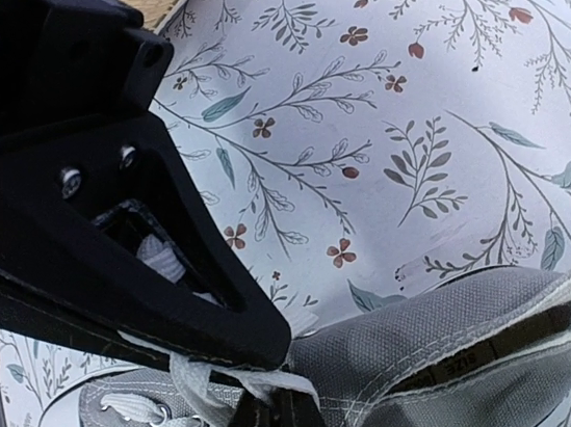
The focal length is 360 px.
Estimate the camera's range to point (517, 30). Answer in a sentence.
Point (517, 30) appears at a camera distance of 6.0 inches.
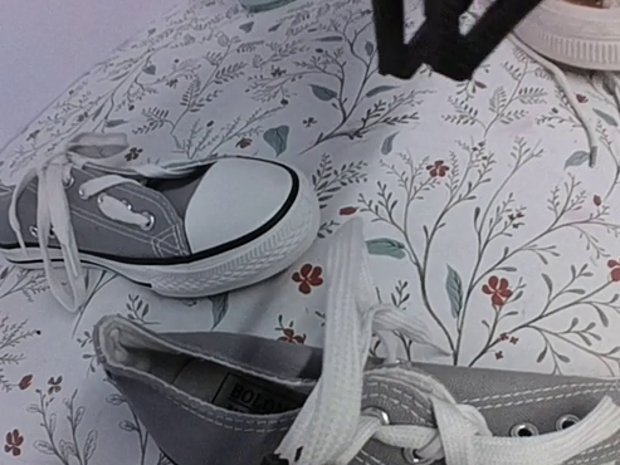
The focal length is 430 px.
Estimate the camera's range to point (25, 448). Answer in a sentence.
Point (25, 448) appears at a camera distance of 7.2 inches.
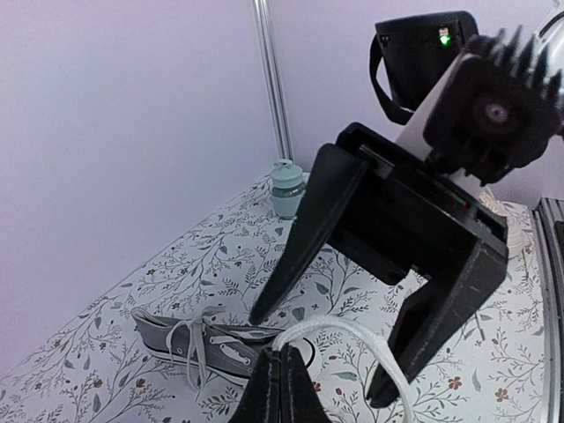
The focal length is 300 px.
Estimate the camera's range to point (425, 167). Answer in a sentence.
Point (425, 167) appears at a camera distance of 5.3 inches.
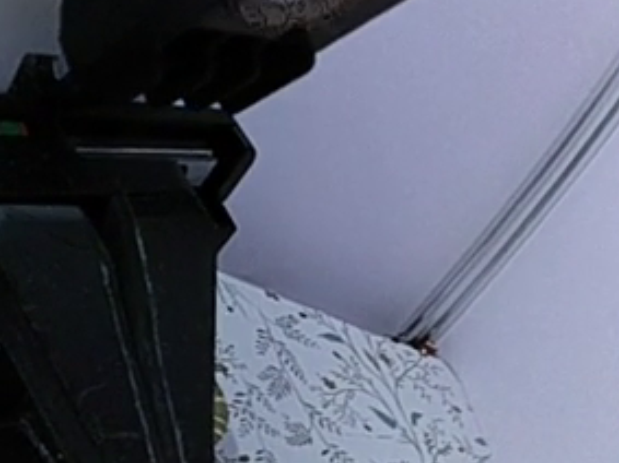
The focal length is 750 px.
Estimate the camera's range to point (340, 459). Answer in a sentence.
Point (340, 459) appears at a camera distance of 22.1 inches.
